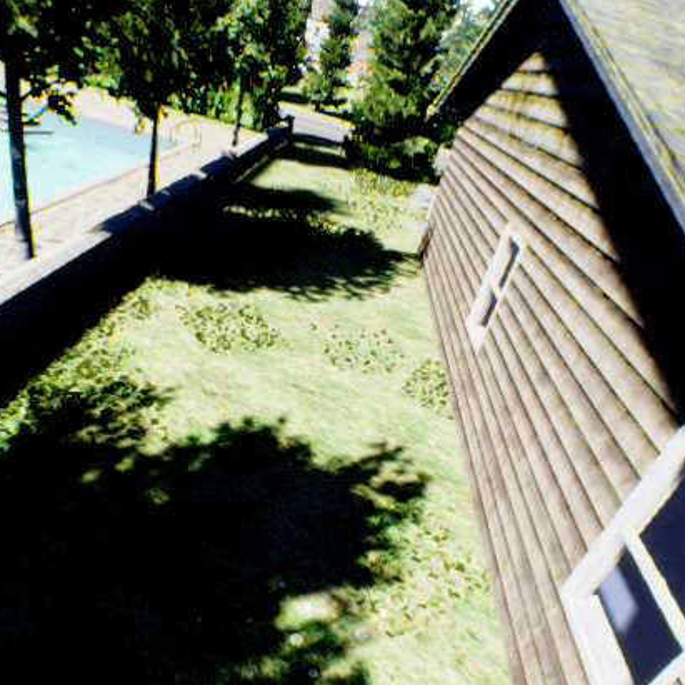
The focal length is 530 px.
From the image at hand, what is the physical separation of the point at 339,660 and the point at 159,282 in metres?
7.09

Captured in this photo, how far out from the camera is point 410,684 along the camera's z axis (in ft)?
13.0

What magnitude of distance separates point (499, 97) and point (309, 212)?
22.5ft

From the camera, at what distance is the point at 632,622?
5.14 meters

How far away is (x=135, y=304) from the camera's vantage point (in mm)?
8212

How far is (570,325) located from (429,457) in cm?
254

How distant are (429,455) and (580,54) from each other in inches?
204

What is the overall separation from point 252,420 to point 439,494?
2.40m

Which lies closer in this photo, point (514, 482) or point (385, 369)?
point (514, 482)

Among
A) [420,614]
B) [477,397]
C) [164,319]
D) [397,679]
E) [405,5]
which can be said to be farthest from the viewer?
[405,5]

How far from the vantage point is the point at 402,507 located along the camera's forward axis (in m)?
5.77

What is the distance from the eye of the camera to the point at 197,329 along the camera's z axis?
8.13 m

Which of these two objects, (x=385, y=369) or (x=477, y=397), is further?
(x=385, y=369)

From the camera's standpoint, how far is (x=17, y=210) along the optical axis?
7.91 meters

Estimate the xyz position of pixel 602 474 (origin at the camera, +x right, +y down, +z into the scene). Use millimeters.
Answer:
(1889, 976, 3887)

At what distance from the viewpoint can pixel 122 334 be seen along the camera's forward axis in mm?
7452

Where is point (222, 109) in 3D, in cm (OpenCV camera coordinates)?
(-596, -1129, 2727)

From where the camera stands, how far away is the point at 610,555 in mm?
3617

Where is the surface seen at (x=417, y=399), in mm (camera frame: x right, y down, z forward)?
(1111, 883, 7992)

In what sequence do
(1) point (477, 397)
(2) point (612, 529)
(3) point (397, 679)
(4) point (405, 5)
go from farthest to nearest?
(4) point (405, 5)
(1) point (477, 397)
(3) point (397, 679)
(2) point (612, 529)

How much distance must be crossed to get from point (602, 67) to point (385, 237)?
11.2m

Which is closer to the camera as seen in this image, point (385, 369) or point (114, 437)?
point (114, 437)

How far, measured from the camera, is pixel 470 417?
7007mm
